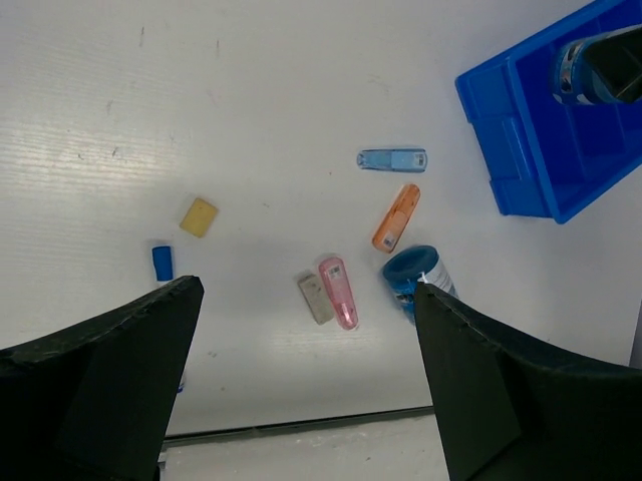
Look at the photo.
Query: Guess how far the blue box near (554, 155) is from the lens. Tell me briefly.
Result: Estimated at 504 mm.
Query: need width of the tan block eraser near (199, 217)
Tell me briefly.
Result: Around 23 mm across.
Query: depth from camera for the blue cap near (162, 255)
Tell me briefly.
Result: Approximately 357 mm.
